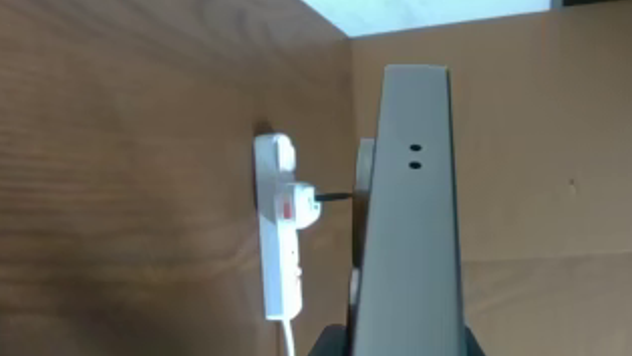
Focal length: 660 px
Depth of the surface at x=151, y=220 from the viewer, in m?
0.556
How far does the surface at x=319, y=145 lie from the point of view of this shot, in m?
0.976
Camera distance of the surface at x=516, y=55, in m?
1.070
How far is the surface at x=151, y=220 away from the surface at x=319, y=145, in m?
0.449
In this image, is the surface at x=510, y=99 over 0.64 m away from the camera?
Yes.
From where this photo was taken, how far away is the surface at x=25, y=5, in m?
0.437
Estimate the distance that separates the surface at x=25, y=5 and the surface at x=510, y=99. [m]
0.814
